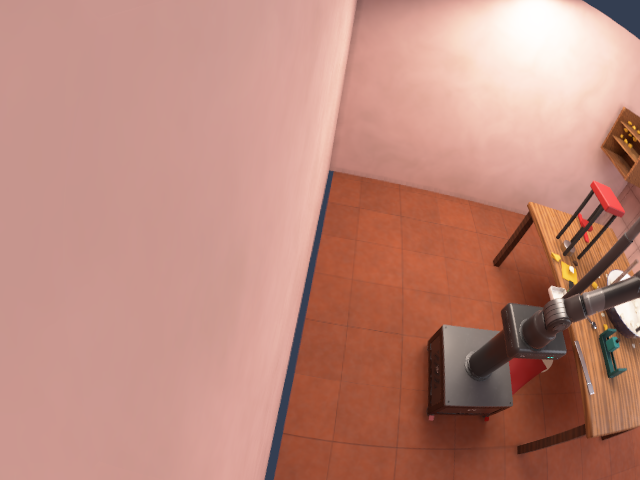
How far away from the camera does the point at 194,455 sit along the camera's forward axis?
8.65 inches

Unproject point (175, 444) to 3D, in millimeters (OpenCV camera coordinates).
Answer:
(-98, 139, 177)

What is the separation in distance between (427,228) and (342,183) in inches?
35.00

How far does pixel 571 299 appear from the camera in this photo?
103.9 centimetres

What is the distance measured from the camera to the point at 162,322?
0.15 m

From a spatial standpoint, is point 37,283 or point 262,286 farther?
point 262,286

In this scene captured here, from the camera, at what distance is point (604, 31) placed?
5.021ft

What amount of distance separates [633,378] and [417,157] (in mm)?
2516

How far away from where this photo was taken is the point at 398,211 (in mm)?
2872

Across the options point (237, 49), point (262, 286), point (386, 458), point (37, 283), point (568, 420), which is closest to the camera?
point (37, 283)

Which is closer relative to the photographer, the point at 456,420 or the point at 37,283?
the point at 37,283

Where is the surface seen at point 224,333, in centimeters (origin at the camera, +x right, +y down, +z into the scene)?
(-8.7, 8.5, 28.1)

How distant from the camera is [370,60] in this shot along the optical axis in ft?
7.44

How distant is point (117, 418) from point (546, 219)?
257.8cm

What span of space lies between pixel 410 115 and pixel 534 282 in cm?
185.8

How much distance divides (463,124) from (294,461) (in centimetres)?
279.9

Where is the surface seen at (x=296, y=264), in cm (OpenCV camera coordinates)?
(-7.8, 8.1, 107.7)

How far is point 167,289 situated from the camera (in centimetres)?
15.2

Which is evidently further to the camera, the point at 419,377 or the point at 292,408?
the point at 419,377

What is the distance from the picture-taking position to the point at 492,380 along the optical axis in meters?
1.60

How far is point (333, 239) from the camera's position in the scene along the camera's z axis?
2.57 metres

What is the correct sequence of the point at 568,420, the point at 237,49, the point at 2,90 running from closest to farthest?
the point at 2,90 → the point at 237,49 → the point at 568,420

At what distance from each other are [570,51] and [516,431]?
9.466ft
